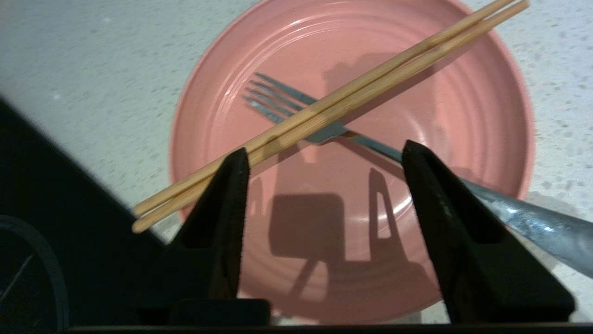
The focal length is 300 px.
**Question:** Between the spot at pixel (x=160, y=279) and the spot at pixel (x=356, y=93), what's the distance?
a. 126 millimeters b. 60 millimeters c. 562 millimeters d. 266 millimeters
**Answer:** a

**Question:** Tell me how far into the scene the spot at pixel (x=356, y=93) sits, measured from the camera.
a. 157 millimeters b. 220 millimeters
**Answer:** a

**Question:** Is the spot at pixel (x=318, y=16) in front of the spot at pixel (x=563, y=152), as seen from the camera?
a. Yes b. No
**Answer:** b

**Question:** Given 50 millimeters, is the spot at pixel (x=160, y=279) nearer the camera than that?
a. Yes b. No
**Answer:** b

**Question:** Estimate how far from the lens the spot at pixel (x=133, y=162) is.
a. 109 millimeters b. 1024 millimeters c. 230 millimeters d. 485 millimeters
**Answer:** c

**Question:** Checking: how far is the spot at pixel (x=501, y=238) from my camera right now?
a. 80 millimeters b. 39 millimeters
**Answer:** a

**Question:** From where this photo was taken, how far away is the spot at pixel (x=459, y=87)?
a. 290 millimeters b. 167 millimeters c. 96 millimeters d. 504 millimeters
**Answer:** b

